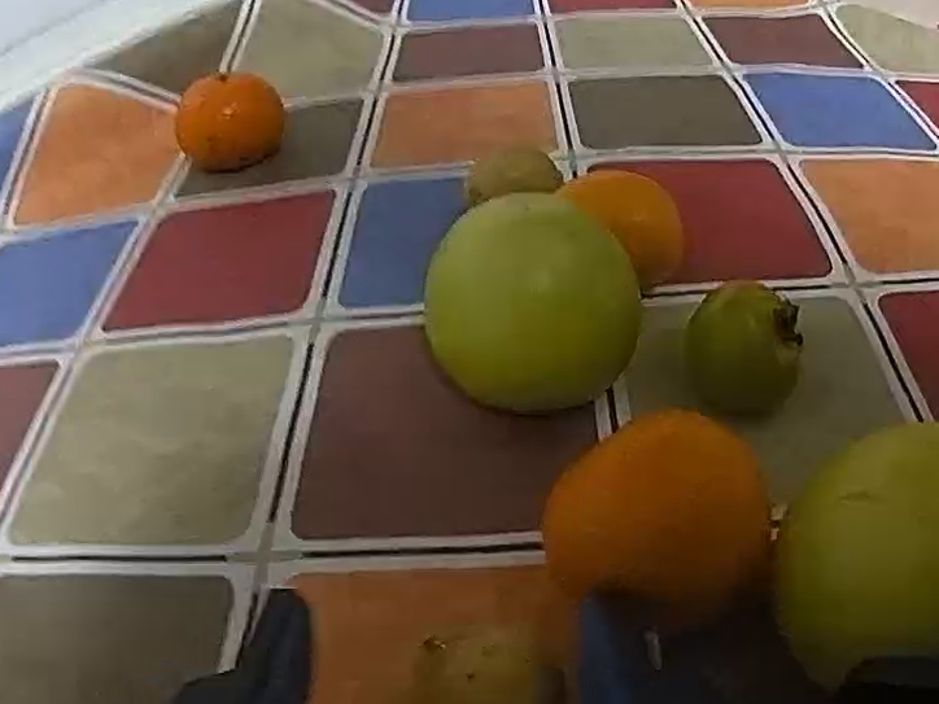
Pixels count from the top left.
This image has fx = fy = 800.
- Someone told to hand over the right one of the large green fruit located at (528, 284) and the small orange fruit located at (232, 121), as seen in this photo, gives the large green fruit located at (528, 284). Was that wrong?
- no
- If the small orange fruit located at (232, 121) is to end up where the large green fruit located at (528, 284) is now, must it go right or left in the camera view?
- right
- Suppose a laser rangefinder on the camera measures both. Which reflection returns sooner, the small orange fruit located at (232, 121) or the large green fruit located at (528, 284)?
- the large green fruit
